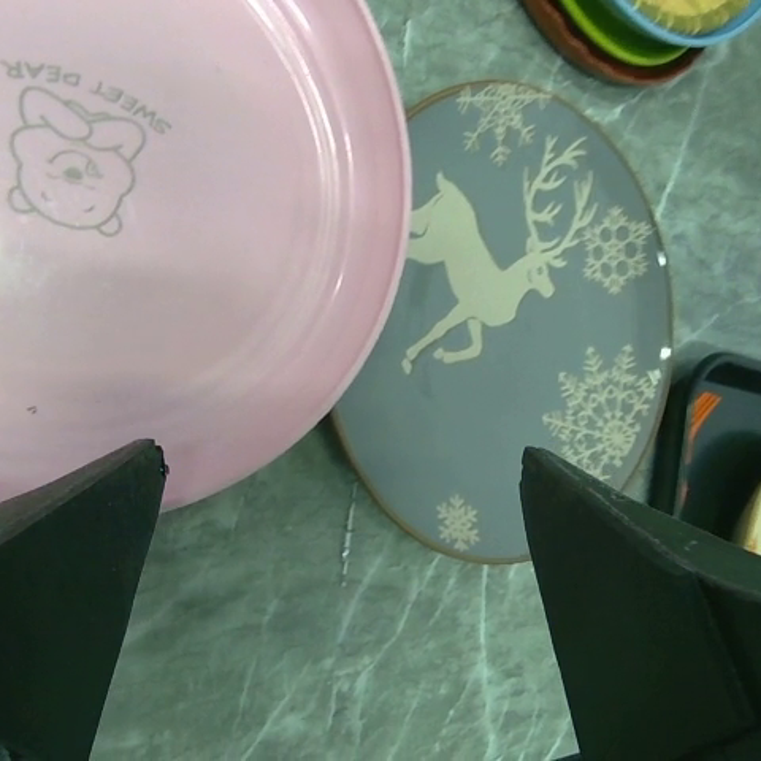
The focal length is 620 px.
measured fingertip distance to the dark grey deer plate near x=528, y=332: 17.8 cm
the pink plate near x=133, y=206 left or right of hand: Left
remaining stroke from fingertips to the pink plate near x=133, y=206: 7.6 cm
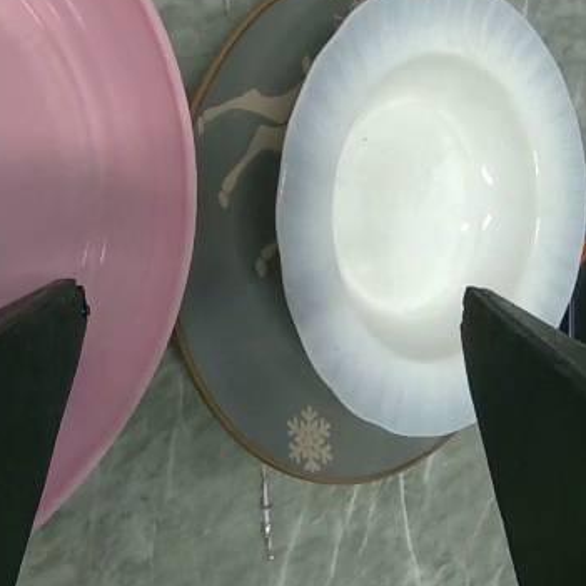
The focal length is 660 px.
measured fingertip distance to the grey plate near x=239, y=341: 9.7 cm
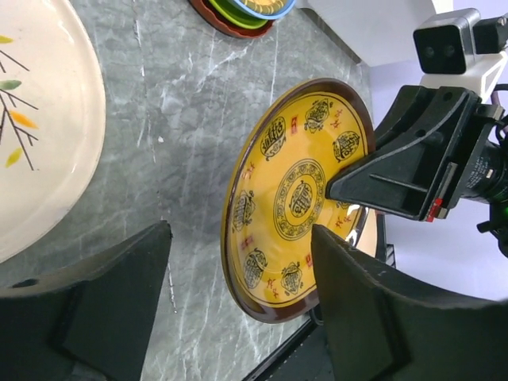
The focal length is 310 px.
measured fingertip distance to the wider pale plate near x=51, y=87: 15.1 cm
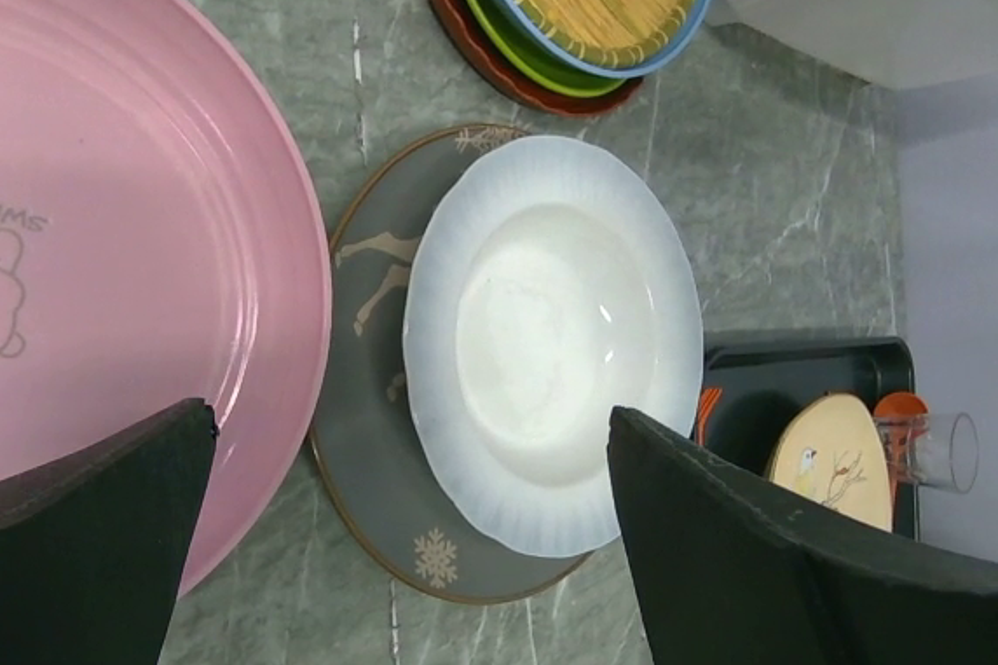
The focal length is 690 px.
measured fingertip distance to the pink plate near x=103, y=246: 11.6 cm
